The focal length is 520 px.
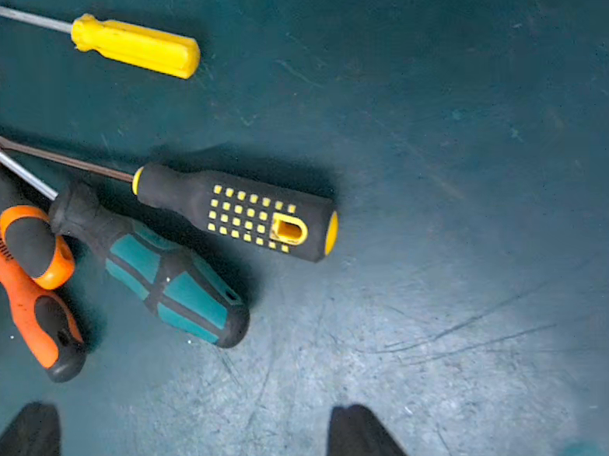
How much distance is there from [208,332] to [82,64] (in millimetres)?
143

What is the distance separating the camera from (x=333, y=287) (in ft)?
0.840

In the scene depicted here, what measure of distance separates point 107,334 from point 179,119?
115 mm

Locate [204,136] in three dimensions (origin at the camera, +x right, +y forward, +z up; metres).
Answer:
(-0.049, 0.251, 0.042)

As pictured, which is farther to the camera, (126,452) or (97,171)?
(126,452)

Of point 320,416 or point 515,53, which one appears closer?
point 515,53

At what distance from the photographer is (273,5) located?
0.237m

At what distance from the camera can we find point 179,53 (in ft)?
0.750

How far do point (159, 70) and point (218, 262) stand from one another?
93mm

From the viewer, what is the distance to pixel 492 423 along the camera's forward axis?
0.258 m

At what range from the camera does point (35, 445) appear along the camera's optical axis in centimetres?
7.9

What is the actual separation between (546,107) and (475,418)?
0.124 m

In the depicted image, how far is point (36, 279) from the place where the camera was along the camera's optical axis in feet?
0.823

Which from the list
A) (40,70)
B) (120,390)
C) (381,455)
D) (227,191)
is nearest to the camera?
(381,455)

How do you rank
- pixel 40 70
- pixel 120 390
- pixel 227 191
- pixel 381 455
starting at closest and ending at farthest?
pixel 381 455
pixel 227 191
pixel 40 70
pixel 120 390

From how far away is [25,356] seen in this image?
281 mm

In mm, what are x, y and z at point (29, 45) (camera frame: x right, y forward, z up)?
(-150, 252, 93)

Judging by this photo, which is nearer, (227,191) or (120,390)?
(227,191)

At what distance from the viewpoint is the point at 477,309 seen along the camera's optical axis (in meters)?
0.251

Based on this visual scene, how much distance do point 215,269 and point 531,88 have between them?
15.3 cm

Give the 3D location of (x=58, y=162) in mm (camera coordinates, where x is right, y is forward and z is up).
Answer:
(-132, 260, 32)

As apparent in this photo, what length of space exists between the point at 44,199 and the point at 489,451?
23.3cm

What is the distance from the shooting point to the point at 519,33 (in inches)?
9.11
